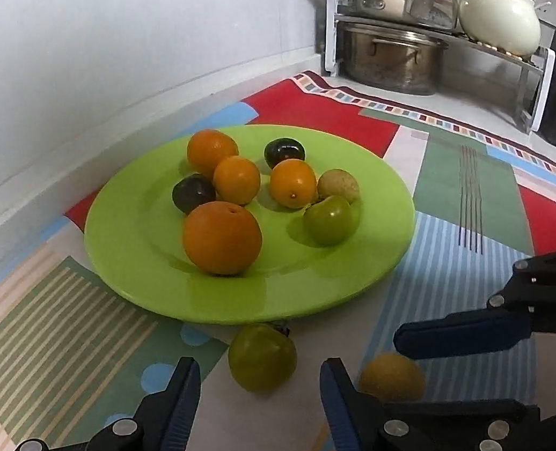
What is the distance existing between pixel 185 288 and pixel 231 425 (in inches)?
2.69

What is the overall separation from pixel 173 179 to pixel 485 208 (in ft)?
0.85

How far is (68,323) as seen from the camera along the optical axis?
0.15m

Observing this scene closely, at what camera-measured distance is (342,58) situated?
1.827 ft

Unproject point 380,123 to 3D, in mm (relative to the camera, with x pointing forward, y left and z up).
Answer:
(378, -124, 128)

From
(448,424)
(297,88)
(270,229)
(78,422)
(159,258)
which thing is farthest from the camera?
(297,88)

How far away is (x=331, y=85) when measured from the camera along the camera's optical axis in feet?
1.72

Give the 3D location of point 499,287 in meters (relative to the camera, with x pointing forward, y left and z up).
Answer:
(0.174, -0.143, -0.033)

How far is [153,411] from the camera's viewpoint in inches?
2.96

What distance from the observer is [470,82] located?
23.93 inches

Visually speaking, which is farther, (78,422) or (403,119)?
(403,119)

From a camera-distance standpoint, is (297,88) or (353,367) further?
(297,88)

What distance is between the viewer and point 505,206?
0.818 ft

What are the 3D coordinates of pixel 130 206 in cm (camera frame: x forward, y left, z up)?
(21.4, 10.2, 1.6)

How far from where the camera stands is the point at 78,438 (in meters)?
0.10

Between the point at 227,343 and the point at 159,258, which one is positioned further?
the point at 159,258

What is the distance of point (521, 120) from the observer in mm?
492

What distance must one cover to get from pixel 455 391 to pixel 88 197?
0.888 ft

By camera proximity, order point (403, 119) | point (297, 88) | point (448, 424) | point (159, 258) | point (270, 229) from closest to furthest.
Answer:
point (448, 424) < point (159, 258) < point (270, 229) < point (403, 119) < point (297, 88)

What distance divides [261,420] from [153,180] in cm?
19.2

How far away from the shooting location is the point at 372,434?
69 millimetres

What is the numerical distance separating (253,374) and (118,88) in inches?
9.89

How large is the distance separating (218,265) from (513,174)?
1.126 feet
